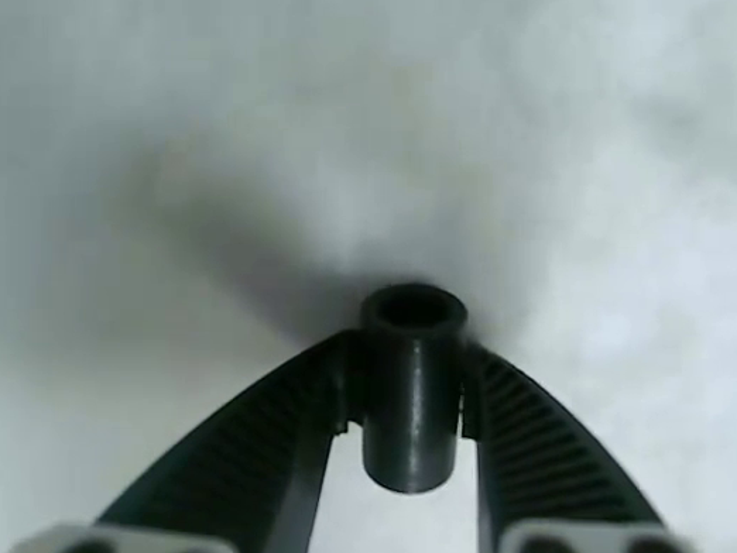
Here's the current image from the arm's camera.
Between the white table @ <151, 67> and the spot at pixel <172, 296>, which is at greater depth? the spot at pixel <172, 296>
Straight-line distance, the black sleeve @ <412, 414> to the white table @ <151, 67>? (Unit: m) about 0.078 m
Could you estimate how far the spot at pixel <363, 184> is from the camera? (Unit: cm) about 11.9 cm
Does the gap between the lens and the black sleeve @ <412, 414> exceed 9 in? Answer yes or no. no
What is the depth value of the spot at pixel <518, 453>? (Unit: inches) about 3.8 in
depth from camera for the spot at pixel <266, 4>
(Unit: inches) about 4.1 in
